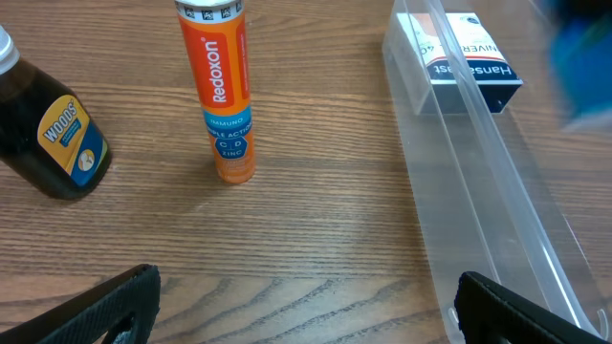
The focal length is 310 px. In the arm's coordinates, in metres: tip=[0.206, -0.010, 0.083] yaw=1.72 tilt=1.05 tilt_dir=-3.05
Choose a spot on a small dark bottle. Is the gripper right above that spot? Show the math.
Small dark bottle: pixel (54, 146)
Spot straight below the gripper: (288, 326)
Offset right in the image ≈ -0.136 m
Offset up in the image ≈ 0.079 m
Image right, in the arm's axes = (cos(yaw), sin(yaw)) = (cos(1.72), sin(1.72)) = (-0.149, 0.989)
Image up, in the arm's axes = (-sin(yaw), cos(yaw)) = (-0.989, -0.149)
Move = offset right · image right + offset up · image up = -0.136 · (-0.149, 0.989) + 0.079 · (-0.989, -0.149) = (-0.058, -0.146) m
Goal = tip + move = (0.206, -0.010) + (-0.058, -0.146) = (0.148, -0.156) m
Distance to move = √((-0.058)² + (-0.146)²) = 0.157 m
Lined up (within 0.02 m)? 0.157 ≥ 0.02, so no
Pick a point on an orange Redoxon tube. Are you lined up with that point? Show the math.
Orange Redoxon tube: pixel (211, 18)
Spot straight below the gripper: (288, 326)
Offset right in the image ≈ -0.040 m
Offset up in the image ≈ 0.091 m
Image right, in the arm's axes = (cos(yaw), sin(yaw)) = (cos(1.72), sin(1.72)) = (-0.149, 0.989)
Image up, in the arm's axes = (-sin(yaw), cos(yaw)) = (-0.989, -0.149)
Move = offset right · image right + offset up · image up = -0.040 · (-0.149, 0.989) + 0.091 · (-0.989, -0.149) = (-0.084, -0.053) m
Goal = tip + move = (0.206, -0.010) + (-0.084, -0.053) = (0.122, -0.063) m
Distance to move = √((-0.084)² + (-0.053)²) = 0.099 m
Lined up (within 0.02 m)? 0.099 ≥ 0.02, so no
